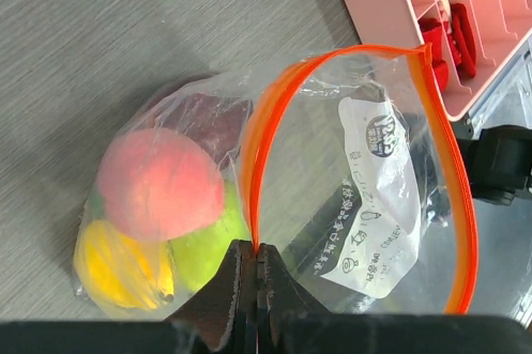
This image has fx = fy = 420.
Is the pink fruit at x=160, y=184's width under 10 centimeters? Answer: Yes
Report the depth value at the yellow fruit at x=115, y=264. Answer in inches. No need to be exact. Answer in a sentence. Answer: Looking through the camera, the yellow fruit at x=115, y=264 is about 11 inches away.
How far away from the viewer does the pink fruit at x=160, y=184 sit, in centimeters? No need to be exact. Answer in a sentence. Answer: From where the picture was taken, the pink fruit at x=160, y=184 is about 24 centimeters away.
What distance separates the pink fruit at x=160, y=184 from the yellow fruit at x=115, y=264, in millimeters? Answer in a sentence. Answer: From the pink fruit at x=160, y=184 to the yellow fruit at x=115, y=264 it is 69 millimeters.
